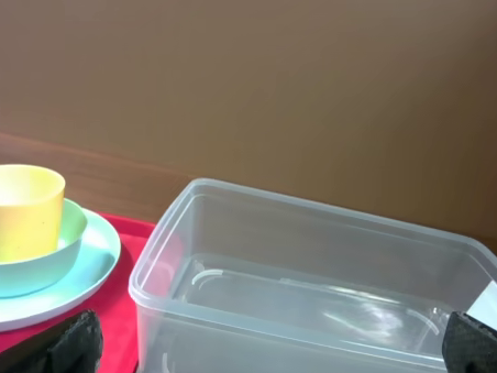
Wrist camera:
Is a leftward sweep from the image centre the one that risks meeting the yellow cup?
Answer:
Yes.
Where would you grab the yellow cup, its left or right side, to pull it in toward the middle of the image?
Answer:
Right.
